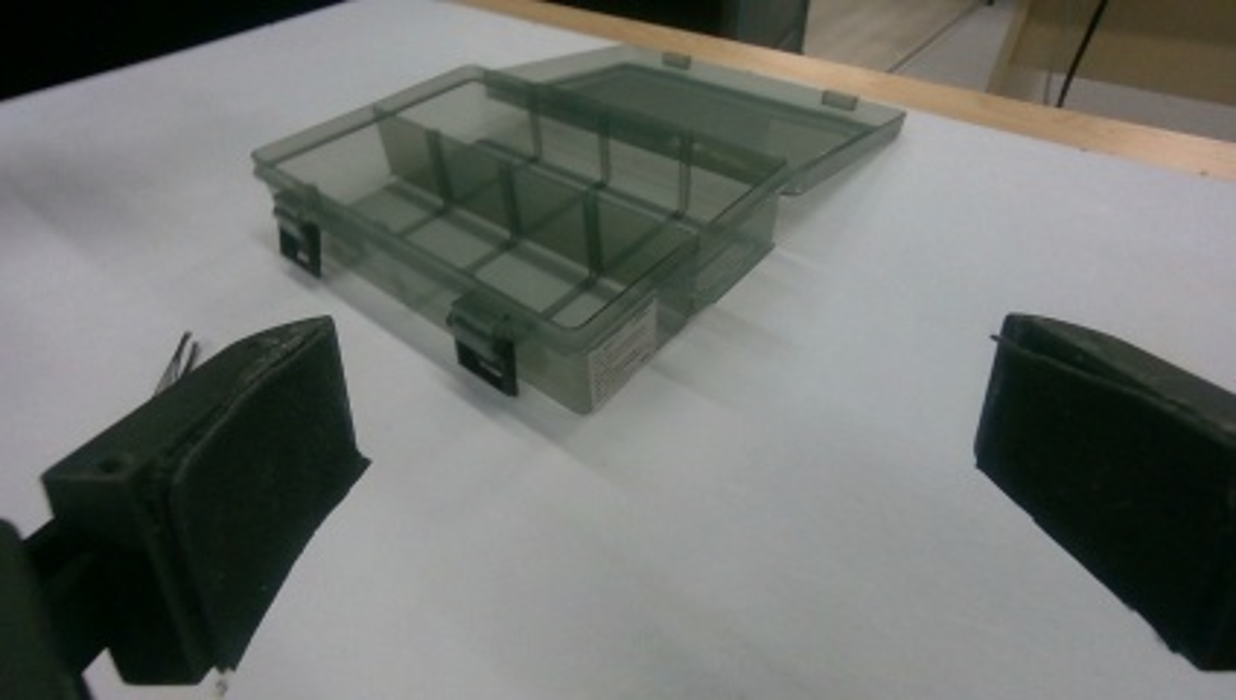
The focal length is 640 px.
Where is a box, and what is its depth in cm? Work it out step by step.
Position in the image: (526, 220)
Edges: (262, 149), (756, 264)
Span in pixels = √((756 - 262)² + (264 - 149)²) = 507 px
Actual span ≈ 22.5 cm
Distance from the camera = focal length · actual span / span in pixels = 640 · 22.5 / 507 = 28.4 cm
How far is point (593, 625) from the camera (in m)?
0.17
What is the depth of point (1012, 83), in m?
1.37
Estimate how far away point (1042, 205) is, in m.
0.30
